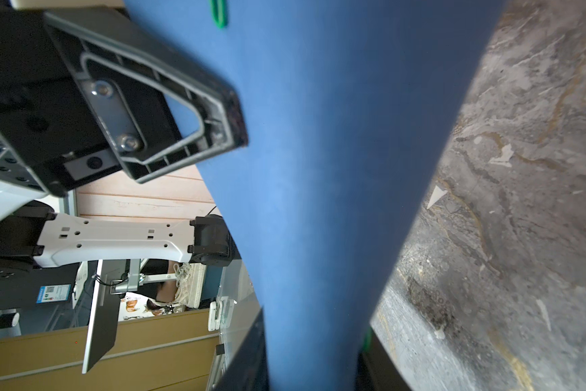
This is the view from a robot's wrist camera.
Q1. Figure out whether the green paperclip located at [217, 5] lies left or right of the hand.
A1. Left

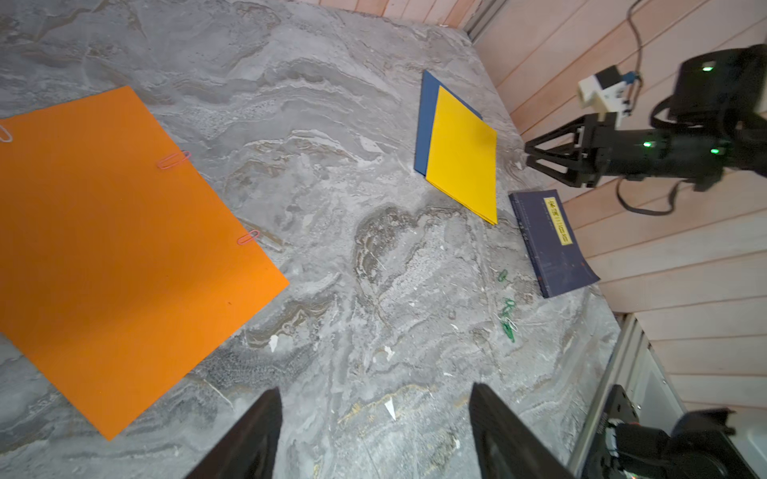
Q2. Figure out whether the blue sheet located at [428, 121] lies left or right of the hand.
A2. Right

